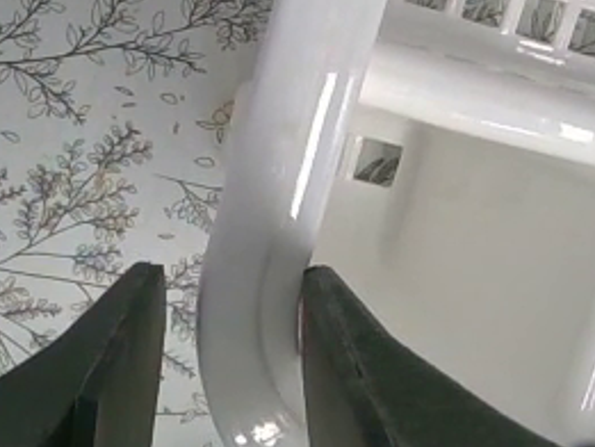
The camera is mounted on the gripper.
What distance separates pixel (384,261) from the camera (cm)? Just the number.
28.3
